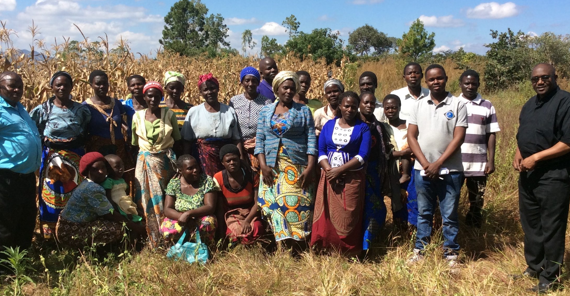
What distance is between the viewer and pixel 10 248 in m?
3.86

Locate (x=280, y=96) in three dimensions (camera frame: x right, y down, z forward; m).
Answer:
(-0.05, -0.50, 4.21)

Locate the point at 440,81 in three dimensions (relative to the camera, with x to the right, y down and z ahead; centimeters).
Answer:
(137, -58, 390)

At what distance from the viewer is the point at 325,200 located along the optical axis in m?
4.10

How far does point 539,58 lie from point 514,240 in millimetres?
13646

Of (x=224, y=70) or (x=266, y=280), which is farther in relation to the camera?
(x=224, y=70)

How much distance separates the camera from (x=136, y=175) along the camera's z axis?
4531 millimetres

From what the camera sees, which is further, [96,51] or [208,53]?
[208,53]

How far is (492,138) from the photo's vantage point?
14.8 feet

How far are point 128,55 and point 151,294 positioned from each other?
508cm

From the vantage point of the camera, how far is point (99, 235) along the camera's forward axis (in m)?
4.25

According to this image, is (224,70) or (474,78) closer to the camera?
(474,78)

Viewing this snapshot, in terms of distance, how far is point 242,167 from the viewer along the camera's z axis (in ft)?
14.4

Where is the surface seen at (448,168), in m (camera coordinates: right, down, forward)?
(1.45, 0.18, 3.92)

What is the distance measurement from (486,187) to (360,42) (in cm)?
4912

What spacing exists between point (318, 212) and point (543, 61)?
16.5 metres

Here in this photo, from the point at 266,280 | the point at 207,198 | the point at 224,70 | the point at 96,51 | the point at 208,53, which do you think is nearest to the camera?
the point at 266,280

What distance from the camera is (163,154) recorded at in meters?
4.45

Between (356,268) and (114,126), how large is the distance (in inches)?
113

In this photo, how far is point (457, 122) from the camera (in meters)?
3.89

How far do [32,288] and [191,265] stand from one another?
1320mm

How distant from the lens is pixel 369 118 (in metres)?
4.23

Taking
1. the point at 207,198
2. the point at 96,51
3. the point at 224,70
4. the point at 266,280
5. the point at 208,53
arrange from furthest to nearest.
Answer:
the point at 208,53
the point at 224,70
the point at 96,51
the point at 207,198
the point at 266,280
